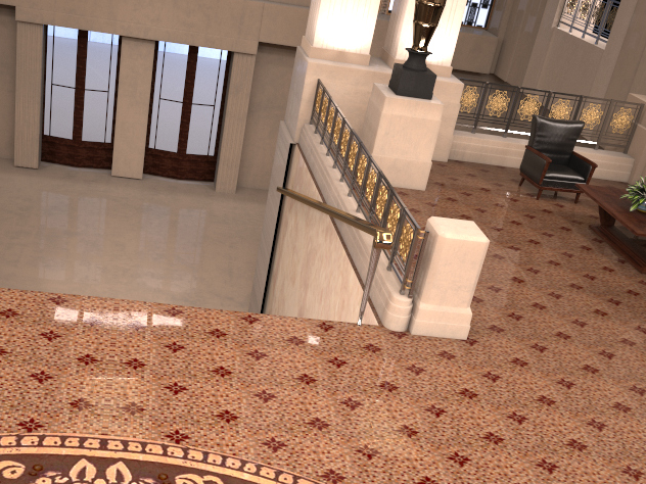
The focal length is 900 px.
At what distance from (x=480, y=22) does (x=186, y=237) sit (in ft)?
24.9

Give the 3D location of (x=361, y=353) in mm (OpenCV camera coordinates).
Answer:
(276, 796, 6433)

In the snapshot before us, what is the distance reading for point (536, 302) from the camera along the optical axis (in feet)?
26.1

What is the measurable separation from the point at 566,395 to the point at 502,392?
1.63 ft

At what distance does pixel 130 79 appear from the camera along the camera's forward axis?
17608 millimetres

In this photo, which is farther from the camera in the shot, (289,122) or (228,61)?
(228,61)

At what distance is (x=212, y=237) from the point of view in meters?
16.2

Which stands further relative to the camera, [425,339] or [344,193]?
[344,193]

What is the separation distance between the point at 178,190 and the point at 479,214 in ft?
30.9

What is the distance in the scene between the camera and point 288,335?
6488 millimetres

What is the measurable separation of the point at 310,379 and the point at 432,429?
0.88 metres

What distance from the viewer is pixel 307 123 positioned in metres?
11.4

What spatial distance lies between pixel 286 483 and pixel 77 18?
13.8 m

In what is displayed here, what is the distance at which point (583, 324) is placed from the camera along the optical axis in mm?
7711

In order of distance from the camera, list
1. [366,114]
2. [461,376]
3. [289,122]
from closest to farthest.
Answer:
[461,376] → [366,114] → [289,122]

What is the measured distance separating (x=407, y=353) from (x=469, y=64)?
12.8 metres

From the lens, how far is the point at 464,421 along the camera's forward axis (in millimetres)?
5815

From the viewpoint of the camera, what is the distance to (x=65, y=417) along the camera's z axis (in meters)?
4.98

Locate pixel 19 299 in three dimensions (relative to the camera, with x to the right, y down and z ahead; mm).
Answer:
(-2131, 393, 6215)

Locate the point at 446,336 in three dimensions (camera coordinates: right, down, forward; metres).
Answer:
(0.94, 0.72, 6.95)

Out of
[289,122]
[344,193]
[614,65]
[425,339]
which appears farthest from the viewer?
[614,65]

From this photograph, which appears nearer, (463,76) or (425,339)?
(425,339)

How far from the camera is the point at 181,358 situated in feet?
19.3
